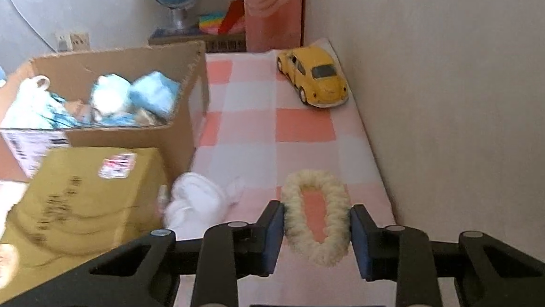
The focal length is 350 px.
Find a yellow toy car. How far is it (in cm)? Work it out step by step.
Pixel: (309, 69)
Endpoints: (296, 89), (333, 60)
Apparent size = √((333 - 296)² + (89 - 60)²) = 47 px
Real size ≈ 5.1 cm
Depth = focal length × real size / apparent size = 350 × 5.1 / 47 = 38.0 cm
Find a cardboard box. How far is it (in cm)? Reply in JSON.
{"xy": [74, 69], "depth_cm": 31.8}
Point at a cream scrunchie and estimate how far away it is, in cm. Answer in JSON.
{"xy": [328, 252], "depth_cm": 12.7}
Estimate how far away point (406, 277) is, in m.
0.07
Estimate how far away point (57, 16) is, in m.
1.05
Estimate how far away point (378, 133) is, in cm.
30.1
